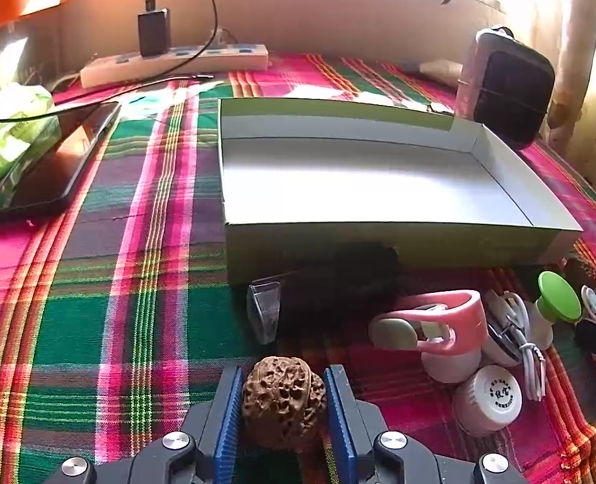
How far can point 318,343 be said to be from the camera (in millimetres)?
139

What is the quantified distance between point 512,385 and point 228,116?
245 mm

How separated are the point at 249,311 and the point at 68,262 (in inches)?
4.19

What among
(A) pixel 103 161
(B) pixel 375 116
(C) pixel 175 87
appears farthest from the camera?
(C) pixel 175 87

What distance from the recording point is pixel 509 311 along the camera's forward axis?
146mm

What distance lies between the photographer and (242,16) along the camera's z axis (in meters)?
0.487

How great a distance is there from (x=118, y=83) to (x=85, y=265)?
13.24 inches

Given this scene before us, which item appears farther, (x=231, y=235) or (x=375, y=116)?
(x=375, y=116)

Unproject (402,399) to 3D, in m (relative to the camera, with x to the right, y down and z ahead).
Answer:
(0.044, 0.063, 0.124)

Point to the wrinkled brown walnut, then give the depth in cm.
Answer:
(283,403), 9.5 cm

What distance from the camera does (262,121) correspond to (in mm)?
250

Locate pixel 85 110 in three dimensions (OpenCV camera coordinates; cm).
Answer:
(-20.6, -13.9, 27.4)

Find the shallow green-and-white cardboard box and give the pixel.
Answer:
(394, 240)

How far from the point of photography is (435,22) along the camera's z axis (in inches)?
20.46

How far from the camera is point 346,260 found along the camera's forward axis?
0.139 meters

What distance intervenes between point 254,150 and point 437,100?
1.124 ft

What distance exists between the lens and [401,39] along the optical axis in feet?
1.783

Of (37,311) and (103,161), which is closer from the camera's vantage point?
(37,311)

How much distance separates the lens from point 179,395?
115mm
